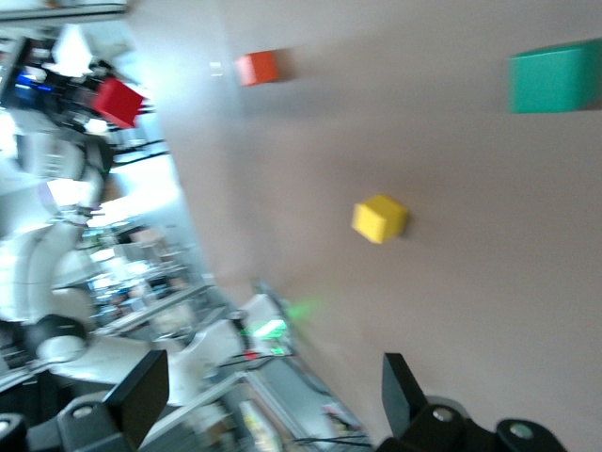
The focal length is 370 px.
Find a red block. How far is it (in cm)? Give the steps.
Position in the image: (256, 66)
Edge pixels: (239, 72), (274, 63)
Size in pixels = √((274 − 239)² + (72 − 63)²) = 36 px
Physical size ≈ 7.0 cm
Depth = focal length × physical size / size in pixels = 370 × 7.0 / 36 = 71.9 cm
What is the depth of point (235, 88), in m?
0.824
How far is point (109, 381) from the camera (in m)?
0.814
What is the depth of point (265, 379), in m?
1.366
